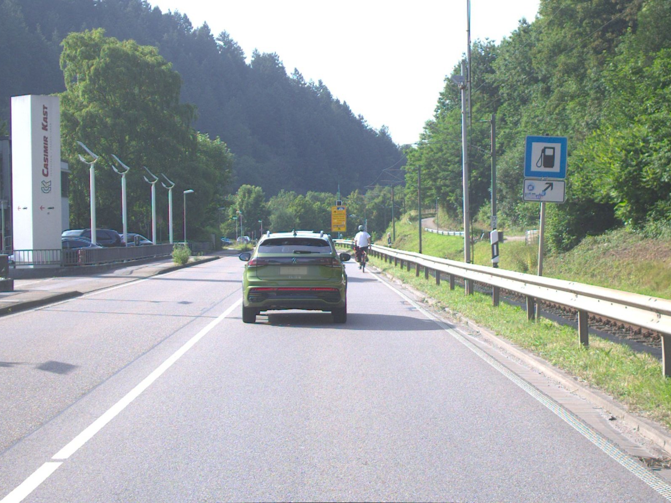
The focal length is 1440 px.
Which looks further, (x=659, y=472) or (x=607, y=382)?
(x=607, y=382)

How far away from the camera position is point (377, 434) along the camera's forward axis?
1095 cm

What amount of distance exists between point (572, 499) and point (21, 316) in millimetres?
18517

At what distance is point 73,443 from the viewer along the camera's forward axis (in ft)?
33.3

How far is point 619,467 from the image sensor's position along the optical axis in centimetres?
935

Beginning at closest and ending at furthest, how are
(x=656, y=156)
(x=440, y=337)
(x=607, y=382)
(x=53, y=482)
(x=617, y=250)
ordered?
(x=53, y=482)
(x=607, y=382)
(x=440, y=337)
(x=656, y=156)
(x=617, y=250)

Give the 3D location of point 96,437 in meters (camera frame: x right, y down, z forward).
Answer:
(-1.74, 1.35, 10.48)

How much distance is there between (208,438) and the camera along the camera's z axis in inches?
418

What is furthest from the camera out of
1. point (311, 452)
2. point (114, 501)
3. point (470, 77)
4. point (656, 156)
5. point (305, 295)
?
point (656, 156)

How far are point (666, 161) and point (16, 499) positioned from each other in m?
51.5

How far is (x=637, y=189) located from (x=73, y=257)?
23.2 m

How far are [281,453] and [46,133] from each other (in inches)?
1596

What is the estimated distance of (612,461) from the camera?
9698 mm

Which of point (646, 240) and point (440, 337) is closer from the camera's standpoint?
point (440, 337)

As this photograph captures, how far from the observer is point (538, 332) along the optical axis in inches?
751

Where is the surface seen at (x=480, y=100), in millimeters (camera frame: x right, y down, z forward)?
(2955, -3052, 29273)

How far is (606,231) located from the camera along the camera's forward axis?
2697 inches

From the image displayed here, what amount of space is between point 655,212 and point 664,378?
48.9m

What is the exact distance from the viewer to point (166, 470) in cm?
906

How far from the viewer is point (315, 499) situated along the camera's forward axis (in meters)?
8.17

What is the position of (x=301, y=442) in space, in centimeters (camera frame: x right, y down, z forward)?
(-25, 138, 1041)

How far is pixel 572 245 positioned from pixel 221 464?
203 ft

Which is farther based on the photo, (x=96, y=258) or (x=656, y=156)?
(x=656, y=156)
